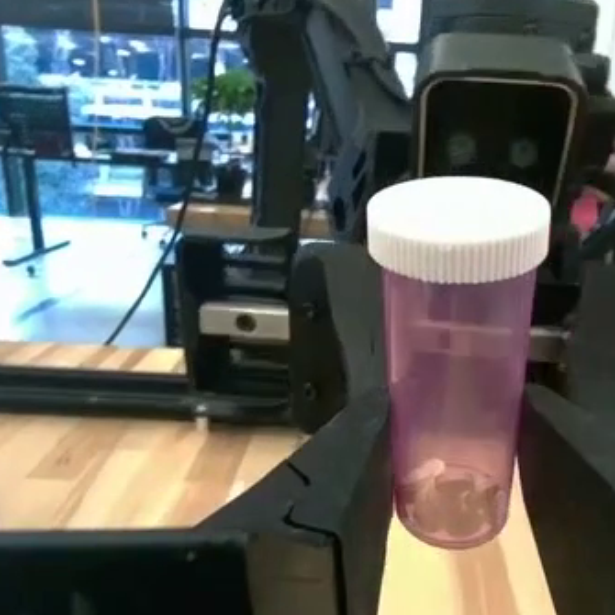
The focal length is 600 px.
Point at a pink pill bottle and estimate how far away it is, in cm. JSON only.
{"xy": [450, 357], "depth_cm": 8.9}
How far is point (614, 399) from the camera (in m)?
0.138
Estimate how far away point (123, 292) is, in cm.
334.4
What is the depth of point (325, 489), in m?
0.067
